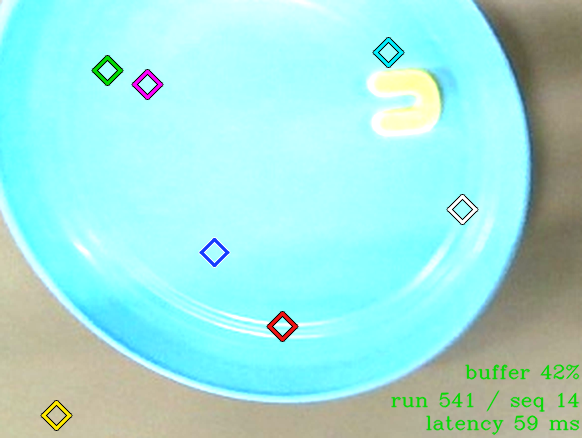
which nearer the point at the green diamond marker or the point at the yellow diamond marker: The point at the green diamond marker.
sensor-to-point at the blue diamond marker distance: 0.32 m.
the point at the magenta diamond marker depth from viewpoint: 0.30 m.
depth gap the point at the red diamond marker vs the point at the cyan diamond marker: 0.05 m.
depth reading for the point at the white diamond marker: 0.28 m.
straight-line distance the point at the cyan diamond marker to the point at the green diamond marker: 0.11 m.
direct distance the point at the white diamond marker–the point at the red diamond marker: 0.09 m.
